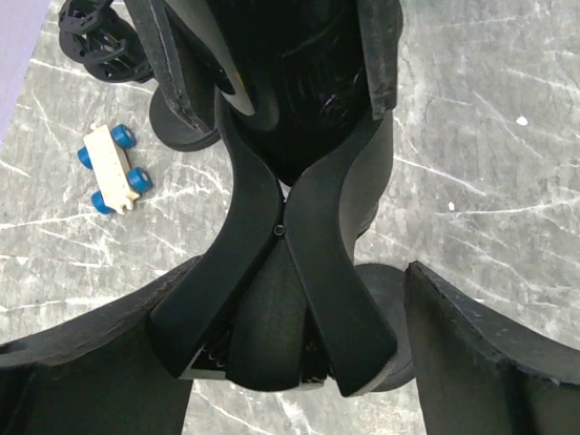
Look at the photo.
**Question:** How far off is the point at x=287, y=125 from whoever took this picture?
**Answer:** About 0.100 m.

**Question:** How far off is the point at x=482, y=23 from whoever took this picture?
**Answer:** About 0.453 m.

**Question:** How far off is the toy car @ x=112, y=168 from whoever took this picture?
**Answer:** About 0.513 m.

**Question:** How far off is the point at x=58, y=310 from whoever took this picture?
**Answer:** About 0.519 m.

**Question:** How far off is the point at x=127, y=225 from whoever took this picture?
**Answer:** About 0.521 m.

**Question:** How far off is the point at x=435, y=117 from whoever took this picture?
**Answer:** About 0.440 m.

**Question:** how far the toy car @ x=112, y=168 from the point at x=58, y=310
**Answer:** About 0.168 m.

